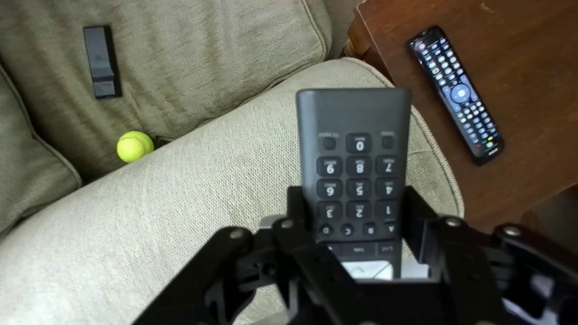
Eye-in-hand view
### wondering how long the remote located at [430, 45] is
approx. 8.0 inches

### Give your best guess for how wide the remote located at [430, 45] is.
approx. 1.8 inches

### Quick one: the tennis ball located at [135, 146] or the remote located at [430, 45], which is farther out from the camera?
the tennis ball

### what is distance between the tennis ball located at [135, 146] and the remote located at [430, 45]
approx. 20.0 inches

